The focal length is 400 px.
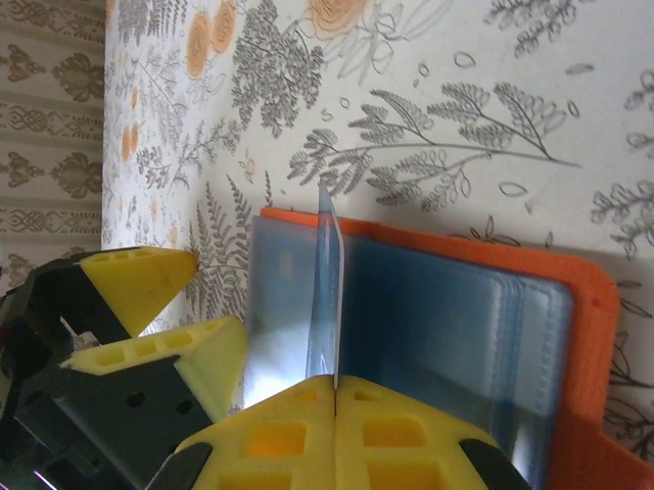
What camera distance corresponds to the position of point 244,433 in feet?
0.222

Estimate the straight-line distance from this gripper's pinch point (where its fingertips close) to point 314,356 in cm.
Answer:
4.8

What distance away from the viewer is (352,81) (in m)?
0.137

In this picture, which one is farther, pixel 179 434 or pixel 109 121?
pixel 109 121

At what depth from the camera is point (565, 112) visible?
83 millimetres

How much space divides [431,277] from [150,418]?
0.353 ft

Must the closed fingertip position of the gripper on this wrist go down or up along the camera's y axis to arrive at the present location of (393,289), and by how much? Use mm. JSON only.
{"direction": "up", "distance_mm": 23}

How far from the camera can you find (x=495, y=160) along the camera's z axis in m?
0.096

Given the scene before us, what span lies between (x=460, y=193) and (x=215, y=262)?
16.5 cm

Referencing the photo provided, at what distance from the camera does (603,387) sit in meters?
0.072

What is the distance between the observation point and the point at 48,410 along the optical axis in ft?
0.406

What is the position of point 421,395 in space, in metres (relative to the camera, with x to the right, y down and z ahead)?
(0.024, 0.039, 0.102)

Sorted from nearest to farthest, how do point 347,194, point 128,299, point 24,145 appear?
1. point 347,194
2. point 128,299
3. point 24,145

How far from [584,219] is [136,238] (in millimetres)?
388

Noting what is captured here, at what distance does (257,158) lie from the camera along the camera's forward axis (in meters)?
0.191

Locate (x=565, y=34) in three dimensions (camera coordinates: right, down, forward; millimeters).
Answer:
(50, -44, 83)

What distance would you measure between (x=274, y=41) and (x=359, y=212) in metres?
0.098

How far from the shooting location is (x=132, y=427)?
133 mm

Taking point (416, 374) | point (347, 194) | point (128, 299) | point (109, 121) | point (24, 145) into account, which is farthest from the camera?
point (24, 145)

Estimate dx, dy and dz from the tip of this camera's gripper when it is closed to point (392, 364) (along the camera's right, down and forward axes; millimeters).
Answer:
(16, -2, 18)

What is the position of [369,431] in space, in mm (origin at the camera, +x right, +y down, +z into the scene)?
(7, 33, 71)

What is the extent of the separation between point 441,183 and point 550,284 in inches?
1.65

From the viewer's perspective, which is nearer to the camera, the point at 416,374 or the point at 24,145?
the point at 416,374

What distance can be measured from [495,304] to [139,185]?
0.367 meters

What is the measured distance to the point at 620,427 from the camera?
0.249ft

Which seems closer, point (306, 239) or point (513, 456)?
point (513, 456)

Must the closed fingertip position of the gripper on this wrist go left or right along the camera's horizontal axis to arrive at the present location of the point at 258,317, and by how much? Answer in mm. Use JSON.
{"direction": "left", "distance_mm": 35}
